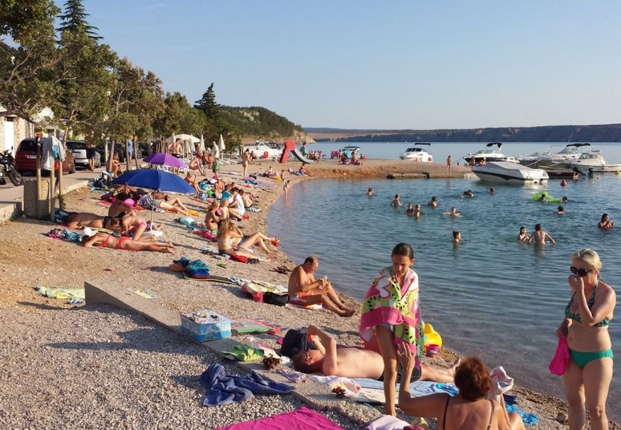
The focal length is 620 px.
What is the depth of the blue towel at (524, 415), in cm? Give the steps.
Edges: (505, 405), (538, 422)
True size ≈ 39.6 cm
Apparent size = √((538 - 505)² + (422 - 405)²) = 37 px
Depth = focal length · true size / apparent size = 620 · 39.6 / 37 = 663.6 cm
